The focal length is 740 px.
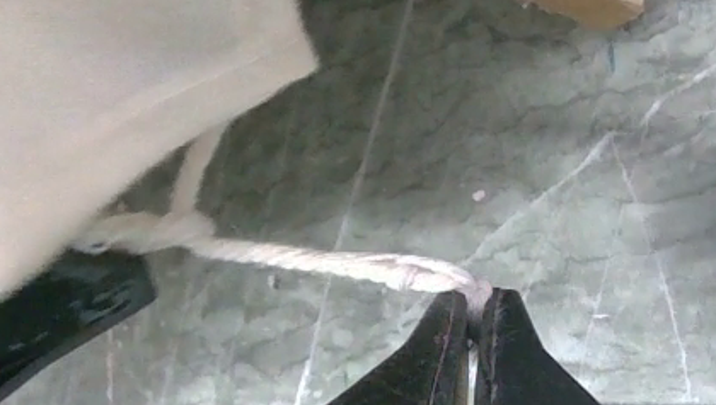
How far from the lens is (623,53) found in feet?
0.60

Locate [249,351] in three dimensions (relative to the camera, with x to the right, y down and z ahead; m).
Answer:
(-0.039, 0.056, 0.292)

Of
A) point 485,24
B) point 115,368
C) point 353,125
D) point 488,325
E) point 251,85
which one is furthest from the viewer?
point 115,368

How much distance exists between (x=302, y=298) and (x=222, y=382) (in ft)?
0.19

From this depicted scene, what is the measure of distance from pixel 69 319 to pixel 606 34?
148mm

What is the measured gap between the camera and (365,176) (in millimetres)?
251

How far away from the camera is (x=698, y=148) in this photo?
169mm

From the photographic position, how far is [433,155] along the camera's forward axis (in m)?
0.23

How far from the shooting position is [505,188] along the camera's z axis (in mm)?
210

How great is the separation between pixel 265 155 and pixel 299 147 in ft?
0.06

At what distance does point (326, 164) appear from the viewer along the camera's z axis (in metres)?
0.27

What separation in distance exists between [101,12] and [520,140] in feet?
0.40

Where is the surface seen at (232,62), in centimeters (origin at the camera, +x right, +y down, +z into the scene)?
(-2.1, -2.4, 13.5)

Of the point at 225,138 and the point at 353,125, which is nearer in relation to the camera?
the point at 353,125

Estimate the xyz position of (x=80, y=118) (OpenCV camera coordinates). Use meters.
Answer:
(-0.042, -0.013, 0.127)

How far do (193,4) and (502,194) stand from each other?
0.369 ft

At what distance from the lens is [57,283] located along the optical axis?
0.18m

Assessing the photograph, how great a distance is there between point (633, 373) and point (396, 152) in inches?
4.08

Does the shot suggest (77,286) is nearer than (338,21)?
Yes

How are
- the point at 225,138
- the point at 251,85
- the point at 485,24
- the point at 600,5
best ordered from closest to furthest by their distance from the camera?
1. the point at 251,85
2. the point at 600,5
3. the point at 485,24
4. the point at 225,138

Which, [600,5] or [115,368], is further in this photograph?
[115,368]

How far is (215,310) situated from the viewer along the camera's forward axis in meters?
0.31

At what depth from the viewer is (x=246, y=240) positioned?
11.39 inches
